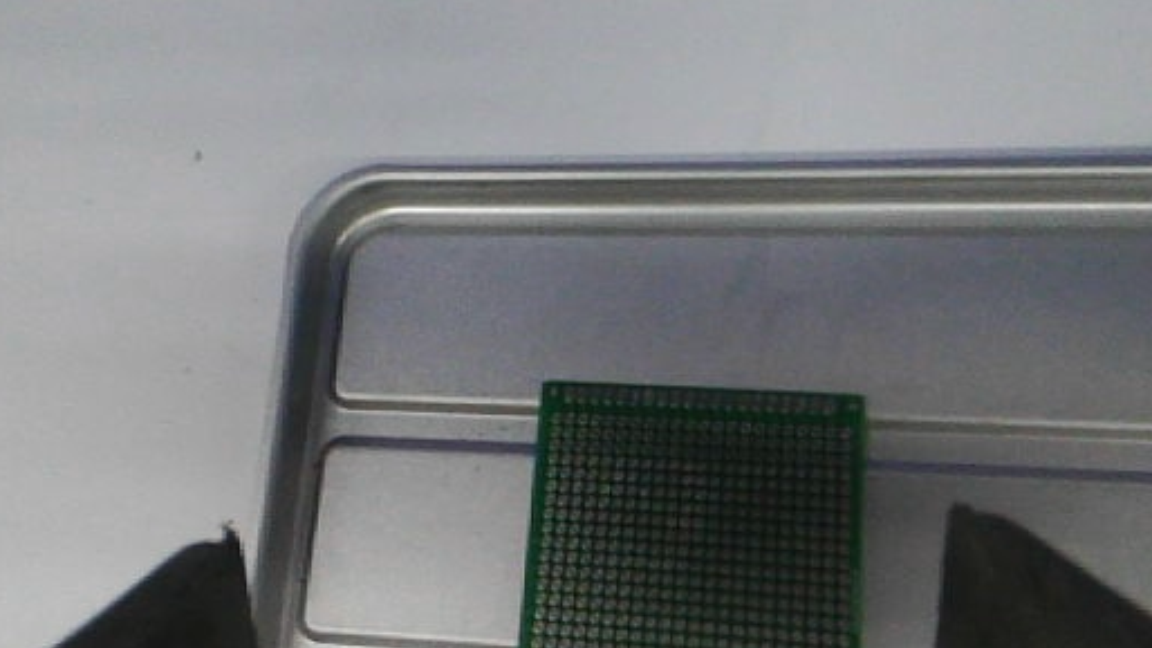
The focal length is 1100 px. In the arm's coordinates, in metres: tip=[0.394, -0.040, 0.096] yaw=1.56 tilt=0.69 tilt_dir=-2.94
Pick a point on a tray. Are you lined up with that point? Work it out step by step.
Tray: pixel (1061, 332)
Spot straight below the gripper: (685, 630)
Offset right in the picture: about 0.070 m
Offset up in the picture: about 0.051 m
Picture right, in the arm's axes = (cos(yaw), sin(yaw)) = (cos(1.56), sin(1.56)) = (0.011, 1.000)
Picture up, in the arm's axes = (-sin(yaw), cos(yaw)) = (-1.000, 0.011)
Move = offset right * picture right + offset up * picture up = 0.070 * (0.011, 1.000) + 0.051 * (-1.000, 0.011) = (-0.050, 0.071) m
Target = tip + move = (0.394, -0.040) + (-0.050, 0.071) = (0.344, 0.031) m
Length of the move = sqrt((-0.050)^2 + 0.071^2) = 0.087 m
Lined up (within 0.02 m)? 0.087 >= 0.02, so no
